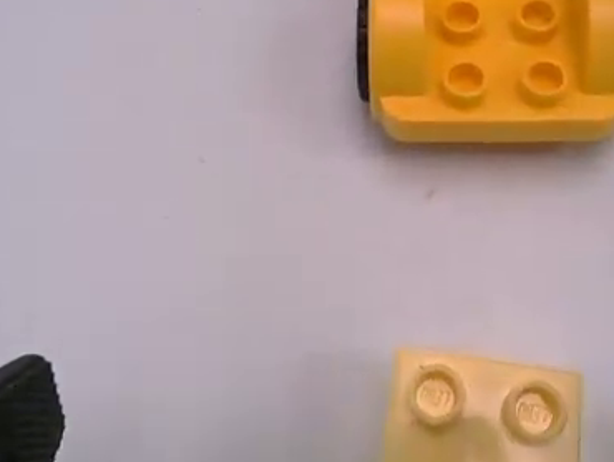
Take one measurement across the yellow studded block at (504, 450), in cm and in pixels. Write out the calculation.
Physical size ≈ 3.1 cm
Edge pixels: (383, 448), (577, 452)
Size in the image = sqrt((577 - 383)^2 + (452 - 448)^2) = 194 px
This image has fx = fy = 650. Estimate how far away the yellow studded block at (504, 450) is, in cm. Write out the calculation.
Depth = focal length * physical size / size in the image = 650 * 3.1 / 194 = 10.4 cm
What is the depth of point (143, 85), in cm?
16.5
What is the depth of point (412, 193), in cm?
14.7
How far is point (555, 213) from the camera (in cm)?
14.3
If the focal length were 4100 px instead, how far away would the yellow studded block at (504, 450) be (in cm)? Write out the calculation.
Depth = focal length * physical size / size in the image = 4100 * 3.1 / 194 = 65.5 cm
